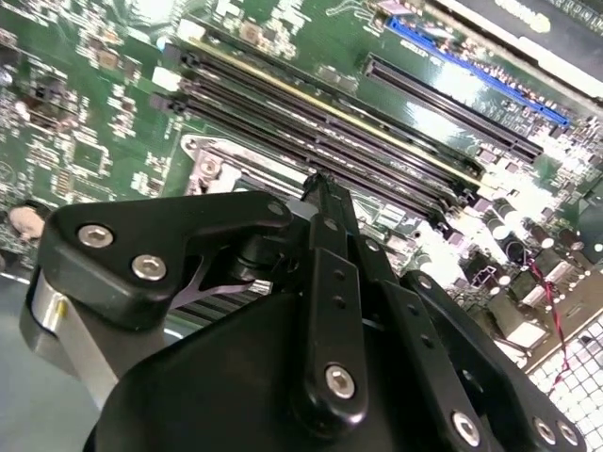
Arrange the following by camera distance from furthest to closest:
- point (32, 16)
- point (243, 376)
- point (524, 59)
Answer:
point (32, 16) → point (524, 59) → point (243, 376)

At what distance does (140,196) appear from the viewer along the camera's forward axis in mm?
197

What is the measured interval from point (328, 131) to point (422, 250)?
87 millimetres

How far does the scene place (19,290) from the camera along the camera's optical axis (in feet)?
0.701

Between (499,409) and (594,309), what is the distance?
136 mm

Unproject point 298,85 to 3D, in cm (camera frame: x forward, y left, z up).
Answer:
(16.4, 0.1, 6.1)

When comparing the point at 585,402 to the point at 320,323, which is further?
the point at 585,402

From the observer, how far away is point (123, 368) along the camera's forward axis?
0.066m

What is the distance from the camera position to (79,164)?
189mm

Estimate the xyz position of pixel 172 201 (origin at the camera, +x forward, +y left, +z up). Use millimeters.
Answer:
(95, 33, 6)

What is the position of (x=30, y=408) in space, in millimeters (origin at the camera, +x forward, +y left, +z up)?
(254, 186, -128)

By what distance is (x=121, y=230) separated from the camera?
7.8 cm

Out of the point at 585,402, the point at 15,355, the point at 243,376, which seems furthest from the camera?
the point at 585,402

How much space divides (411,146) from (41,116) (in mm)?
168

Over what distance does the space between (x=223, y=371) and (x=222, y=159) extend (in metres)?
0.130

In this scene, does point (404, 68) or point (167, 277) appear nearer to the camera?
point (167, 277)

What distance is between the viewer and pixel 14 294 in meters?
0.210

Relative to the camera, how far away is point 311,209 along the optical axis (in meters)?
0.137

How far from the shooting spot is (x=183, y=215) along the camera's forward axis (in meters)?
0.092

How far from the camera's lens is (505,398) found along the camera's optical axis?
0.088 metres

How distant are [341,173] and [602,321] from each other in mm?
146

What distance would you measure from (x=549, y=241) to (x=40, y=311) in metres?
0.214
